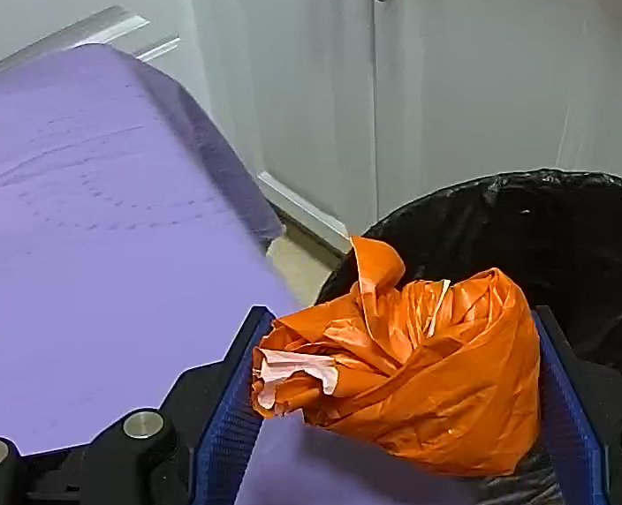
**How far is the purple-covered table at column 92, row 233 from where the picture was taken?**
22.3 cm.

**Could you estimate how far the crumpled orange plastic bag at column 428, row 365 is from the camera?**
9.8 cm.

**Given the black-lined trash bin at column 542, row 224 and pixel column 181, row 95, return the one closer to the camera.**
The black-lined trash bin at column 542, row 224.

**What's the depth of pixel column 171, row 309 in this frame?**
19.2 cm.

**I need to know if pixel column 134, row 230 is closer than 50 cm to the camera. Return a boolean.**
True

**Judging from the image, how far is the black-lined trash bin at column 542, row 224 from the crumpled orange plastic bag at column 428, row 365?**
28.3 cm.

